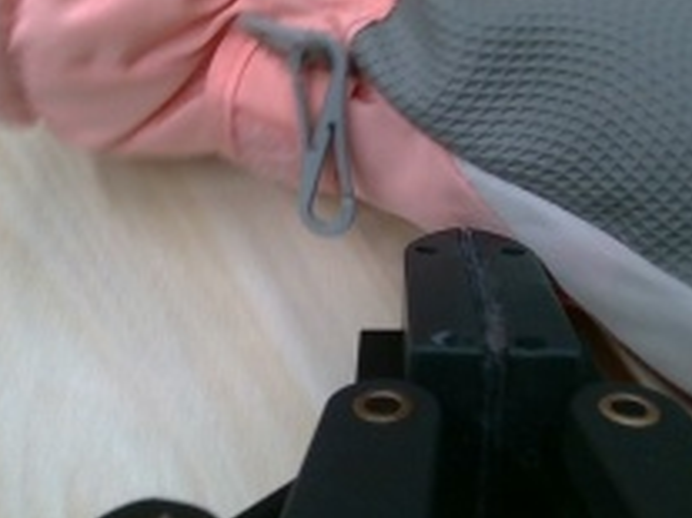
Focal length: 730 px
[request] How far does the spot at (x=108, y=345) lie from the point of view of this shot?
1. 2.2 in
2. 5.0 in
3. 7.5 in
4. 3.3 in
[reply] 2.
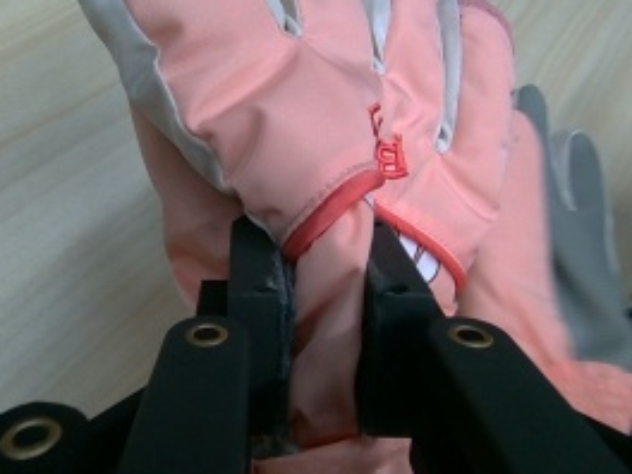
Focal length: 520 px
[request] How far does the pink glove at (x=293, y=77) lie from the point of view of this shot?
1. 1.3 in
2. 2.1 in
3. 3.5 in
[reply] 3.
